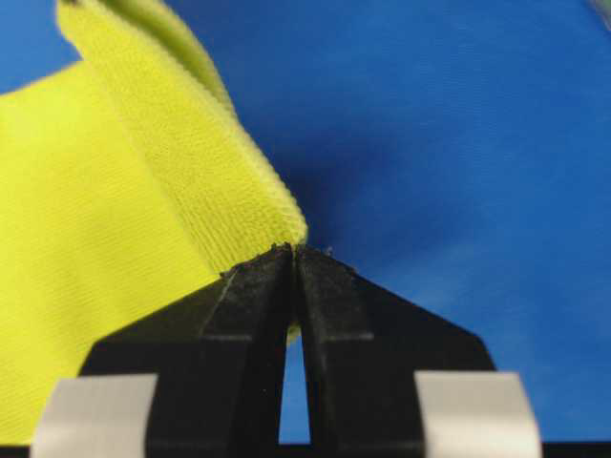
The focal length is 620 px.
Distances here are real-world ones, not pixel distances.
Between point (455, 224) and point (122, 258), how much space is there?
0.132 metres

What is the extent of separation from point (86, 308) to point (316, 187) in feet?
0.332

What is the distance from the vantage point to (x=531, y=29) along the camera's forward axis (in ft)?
0.893

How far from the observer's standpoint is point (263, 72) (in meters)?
0.268

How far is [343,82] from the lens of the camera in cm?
26.6

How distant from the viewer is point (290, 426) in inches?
9.28

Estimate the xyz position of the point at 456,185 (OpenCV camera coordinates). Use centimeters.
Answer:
(6.4, -2.2, 25.7)

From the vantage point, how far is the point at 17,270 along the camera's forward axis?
9.14 inches

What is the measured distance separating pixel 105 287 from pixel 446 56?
17.1 centimetres

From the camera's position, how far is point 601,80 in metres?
0.267

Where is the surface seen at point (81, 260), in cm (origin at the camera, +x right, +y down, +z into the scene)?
(-8.2, 0.9, 23.2)

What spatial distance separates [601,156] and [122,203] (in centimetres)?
19.6

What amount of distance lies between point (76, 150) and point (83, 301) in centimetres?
5.9

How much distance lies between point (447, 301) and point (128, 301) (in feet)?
0.403

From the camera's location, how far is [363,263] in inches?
9.83

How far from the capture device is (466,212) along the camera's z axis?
254 mm

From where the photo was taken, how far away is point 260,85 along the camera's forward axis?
0.877 feet

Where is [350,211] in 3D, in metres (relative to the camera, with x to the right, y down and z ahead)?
(0.020, -0.011, 0.254)
